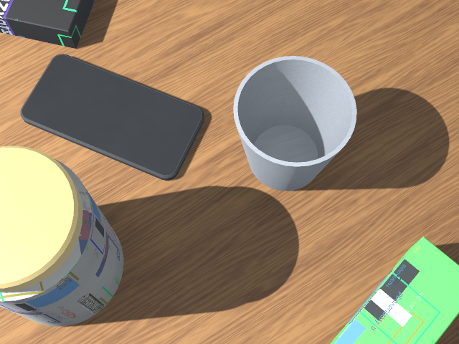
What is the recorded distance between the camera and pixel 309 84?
0.457 m

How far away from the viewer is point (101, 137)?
1.643 ft

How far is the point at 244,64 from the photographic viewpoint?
53.4 centimetres

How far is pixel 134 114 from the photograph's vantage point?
1.667 ft

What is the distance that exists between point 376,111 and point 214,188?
0.500 feet

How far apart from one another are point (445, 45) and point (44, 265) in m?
0.393

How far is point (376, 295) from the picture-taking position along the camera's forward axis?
1.397ft

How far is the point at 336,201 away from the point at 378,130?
74 millimetres

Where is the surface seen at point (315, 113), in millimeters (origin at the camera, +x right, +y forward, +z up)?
(67, 479, 45)

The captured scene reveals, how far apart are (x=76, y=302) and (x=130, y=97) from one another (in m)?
0.188

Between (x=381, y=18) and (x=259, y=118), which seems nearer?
(x=259, y=118)

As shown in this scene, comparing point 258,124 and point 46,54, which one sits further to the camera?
point 46,54

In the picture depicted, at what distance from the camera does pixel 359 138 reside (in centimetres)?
50.9

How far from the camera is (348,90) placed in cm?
42.8

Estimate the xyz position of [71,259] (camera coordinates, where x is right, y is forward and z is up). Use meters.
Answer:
(-0.089, 0.347, -0.049)

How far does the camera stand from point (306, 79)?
0.454 meters

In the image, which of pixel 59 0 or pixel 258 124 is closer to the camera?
pixel 258 124

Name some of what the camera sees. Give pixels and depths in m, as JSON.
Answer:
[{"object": "phone", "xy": [113, 116], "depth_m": 0.507}]
